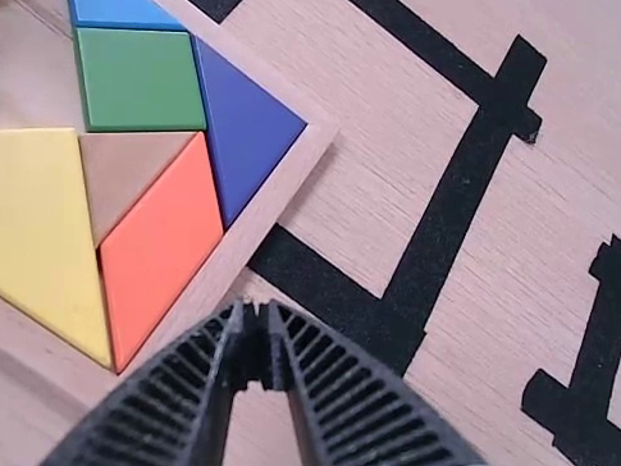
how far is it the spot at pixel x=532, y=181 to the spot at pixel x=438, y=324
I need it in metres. I get 0.082 metres.
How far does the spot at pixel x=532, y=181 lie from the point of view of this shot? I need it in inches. 9.6 inches, roughly.
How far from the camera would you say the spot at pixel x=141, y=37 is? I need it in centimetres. About 18.6 centimetres.
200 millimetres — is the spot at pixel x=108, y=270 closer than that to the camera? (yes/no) Yes.
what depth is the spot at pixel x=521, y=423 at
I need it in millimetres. That's 201 millimetres.
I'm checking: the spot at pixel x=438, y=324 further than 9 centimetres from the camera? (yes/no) Yes.
